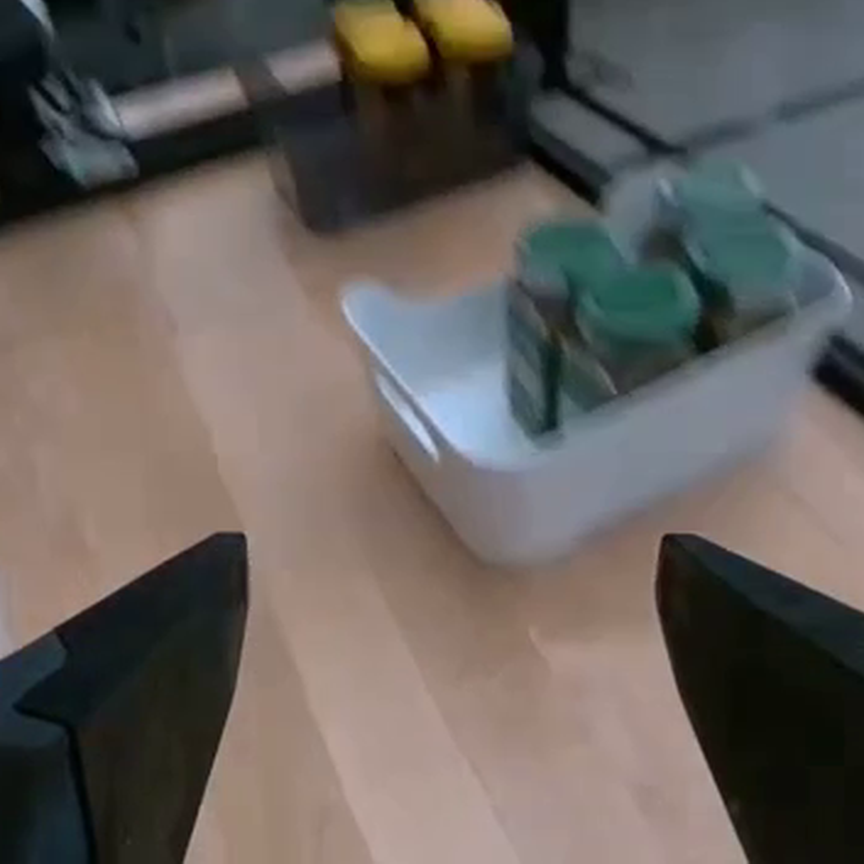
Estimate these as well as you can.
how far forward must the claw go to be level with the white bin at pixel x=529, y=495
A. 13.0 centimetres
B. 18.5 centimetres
B. 18.5 centimetres
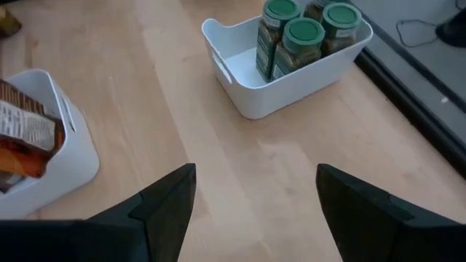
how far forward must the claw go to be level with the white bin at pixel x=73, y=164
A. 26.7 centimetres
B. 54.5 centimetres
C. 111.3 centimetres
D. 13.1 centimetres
D. 13.1 centimetres
